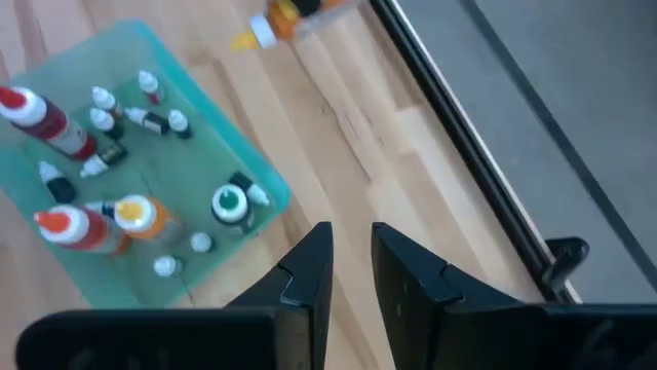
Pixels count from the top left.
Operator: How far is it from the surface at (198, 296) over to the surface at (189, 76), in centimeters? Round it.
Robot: 24cm.
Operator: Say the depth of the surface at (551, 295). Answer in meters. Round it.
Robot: 0.38m.
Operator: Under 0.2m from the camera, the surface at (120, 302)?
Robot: No.
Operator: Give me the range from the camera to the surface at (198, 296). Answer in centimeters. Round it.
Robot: 34cm.
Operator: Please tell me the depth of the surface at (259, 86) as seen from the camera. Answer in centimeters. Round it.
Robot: 41cm.
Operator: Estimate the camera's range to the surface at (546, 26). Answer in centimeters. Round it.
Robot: 174cm.
